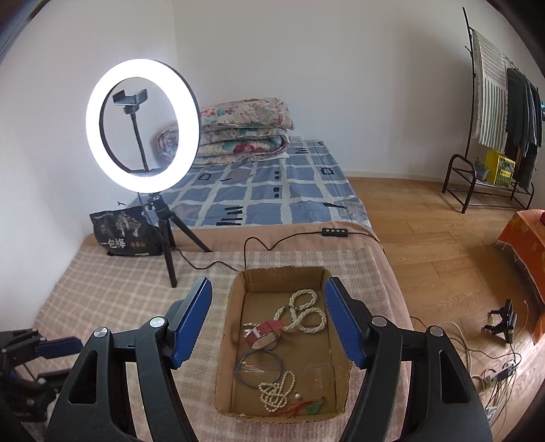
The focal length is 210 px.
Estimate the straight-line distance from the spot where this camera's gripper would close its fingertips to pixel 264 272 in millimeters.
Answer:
253

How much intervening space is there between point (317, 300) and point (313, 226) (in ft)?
0.77

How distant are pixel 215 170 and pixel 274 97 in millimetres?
731

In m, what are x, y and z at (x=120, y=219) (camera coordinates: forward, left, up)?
(0.464, 0.398, 0.018)

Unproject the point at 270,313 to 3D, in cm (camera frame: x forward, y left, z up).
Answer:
(35.8, -0.4, -15.9)

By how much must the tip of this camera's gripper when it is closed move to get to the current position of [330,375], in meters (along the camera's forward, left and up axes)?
(0.118, -0.093, -0.189)

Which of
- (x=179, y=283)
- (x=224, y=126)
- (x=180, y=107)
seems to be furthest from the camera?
(x=224, y=126)

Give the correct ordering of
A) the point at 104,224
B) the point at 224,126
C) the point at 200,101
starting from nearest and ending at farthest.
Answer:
the point at 104,224 → the point at 224,126 → the point at 200,101

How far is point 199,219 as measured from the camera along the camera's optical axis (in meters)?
0.67

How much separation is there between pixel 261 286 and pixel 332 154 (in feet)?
4.54

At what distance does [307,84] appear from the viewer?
47.16 inches

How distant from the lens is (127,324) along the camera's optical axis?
0.34 meters

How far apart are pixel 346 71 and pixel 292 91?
428 millimetres

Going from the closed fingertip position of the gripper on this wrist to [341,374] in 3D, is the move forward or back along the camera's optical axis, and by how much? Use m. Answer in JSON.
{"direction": "forward", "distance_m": 0.101}

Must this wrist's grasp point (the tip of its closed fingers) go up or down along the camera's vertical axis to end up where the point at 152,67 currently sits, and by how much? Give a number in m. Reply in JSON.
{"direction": "up", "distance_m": 0.266}

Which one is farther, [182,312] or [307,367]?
[307,367]

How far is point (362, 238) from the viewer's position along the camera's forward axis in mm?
507

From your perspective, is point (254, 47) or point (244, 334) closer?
point (244, 334)

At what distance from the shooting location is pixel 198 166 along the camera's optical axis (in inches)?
43.01

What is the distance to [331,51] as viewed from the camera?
1017 mm

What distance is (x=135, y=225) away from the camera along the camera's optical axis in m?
0.47

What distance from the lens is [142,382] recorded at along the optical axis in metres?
0.04

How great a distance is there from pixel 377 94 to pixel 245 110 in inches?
40.24

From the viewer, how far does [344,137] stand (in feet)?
4.59

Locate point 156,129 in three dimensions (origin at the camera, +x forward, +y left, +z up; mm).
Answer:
(1029, 663, 575)

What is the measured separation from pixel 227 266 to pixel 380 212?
105.2cm

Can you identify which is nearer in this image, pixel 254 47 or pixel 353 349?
pixel 353 349
